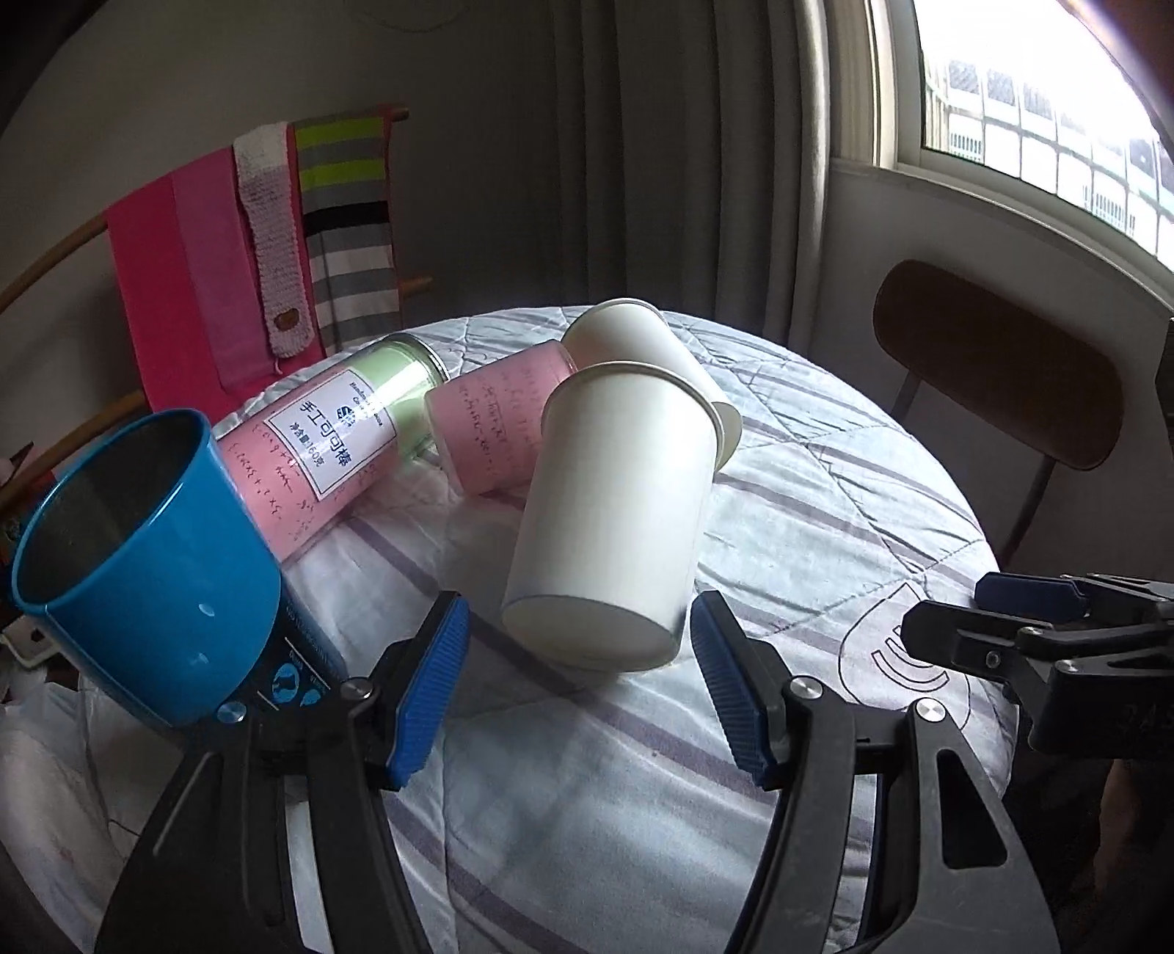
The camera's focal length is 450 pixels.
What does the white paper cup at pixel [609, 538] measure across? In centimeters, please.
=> Somewhere near 5.3 centimeters.
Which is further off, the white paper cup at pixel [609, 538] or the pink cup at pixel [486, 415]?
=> The pink cup lies farther out.
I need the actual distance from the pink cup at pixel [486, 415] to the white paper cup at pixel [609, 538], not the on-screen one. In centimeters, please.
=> Close to 9.3 centimeters.
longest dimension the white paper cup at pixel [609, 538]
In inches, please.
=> Best guess, 4.0 inches.
